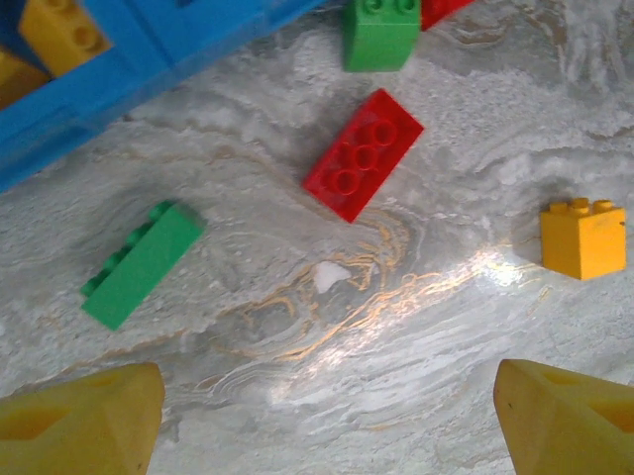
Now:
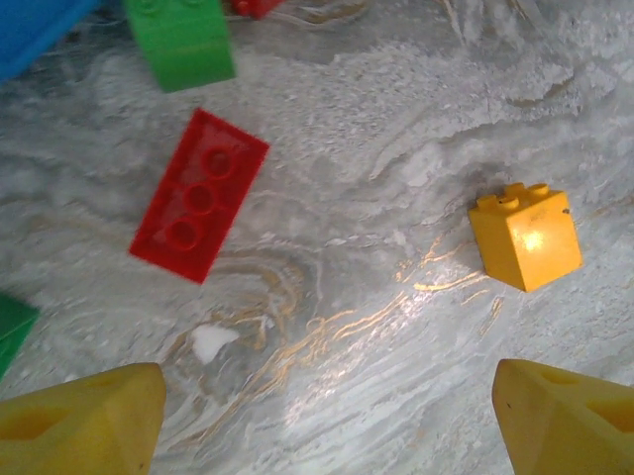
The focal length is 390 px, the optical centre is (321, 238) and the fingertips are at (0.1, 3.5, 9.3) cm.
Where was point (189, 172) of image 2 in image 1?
[360, 135]
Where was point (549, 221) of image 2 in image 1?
[608, 228]
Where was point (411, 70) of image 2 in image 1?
[523, 94]
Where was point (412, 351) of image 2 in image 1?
[474, 317]
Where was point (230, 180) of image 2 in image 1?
[388, 148]
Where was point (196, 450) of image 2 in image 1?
[294, 364]
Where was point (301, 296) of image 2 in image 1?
[404, 253]
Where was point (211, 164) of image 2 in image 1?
[378, 133]
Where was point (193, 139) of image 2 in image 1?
[368, 110]
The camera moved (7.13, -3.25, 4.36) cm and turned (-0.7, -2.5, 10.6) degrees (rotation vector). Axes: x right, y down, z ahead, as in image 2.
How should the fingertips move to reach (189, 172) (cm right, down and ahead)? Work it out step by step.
Same point in image 1: (360, 135)
Lens distortion: small
Without the rotation = (360, 135) rotated by (0.7, 2.5, -10.6) degrees = (357, 122)
Shift in x = 357 - 189 = 168 px
Pixels from centre = 357 - 321 = 36 px
Depth = (focal length * move right - pixels from centre * move ahead) / shift = (390 * 7.13 - 36 * 4.36) / 168 = (2780.7 - 156.96) / 168 = 2623.74 / 168 = 15.6 cm
Right of the camera = (x - centre x) * depth / focal length = (189 - 321) * 15.6 / 390 = -5.3 cm
Down from the camera = (y - centre y) * depth / focal length = (172 - 238) * 15.6 / 390 = -2.6 cm
From the fingertips = (right, down, depth) - fingertips = (-5.3, -2.6, 15.6) - (0.1, 3.5, 9.3) = (-5.4, -6.1, 6.3) cm
If I closed now, would that point be between the fingertips? no
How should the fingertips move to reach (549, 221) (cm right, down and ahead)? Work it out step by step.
Same point in image 1: (608, 228)
Lens distortion: small
Without the rotation = (608, 228) rotated by (0.7, 2.5, -10.6) degrees = (628, 167)
Shift in x = 628 - 549 = 79 px
Pixels from centre = 628 - 321 = 307 px
Depth = (focal length * move right - pixels from centre * move ahead) / shift = (390 * 7.13 - 307 * 4.36) / 79 = (2780.7 - 1338.52) / 79 = 1442.18 / 79 = 18.3 cm
Right of the camera = (x - centre x) * depth / focal length = (549 - 321) * 18.3 / 390 = 10.7 cm
Down from the camera = (y - centre y) * depth / focal length = (221 - 238) * 18.3 / 390 = -0.8 cm
From the fingertips = (right, down, depth) - fingertips = (10.7, -0.8, 18.3) - (0.1, 3.5, 9.3) = (10.6, -4.3, 9.0) cm
If I closed now, would that point be between the fingertips? no
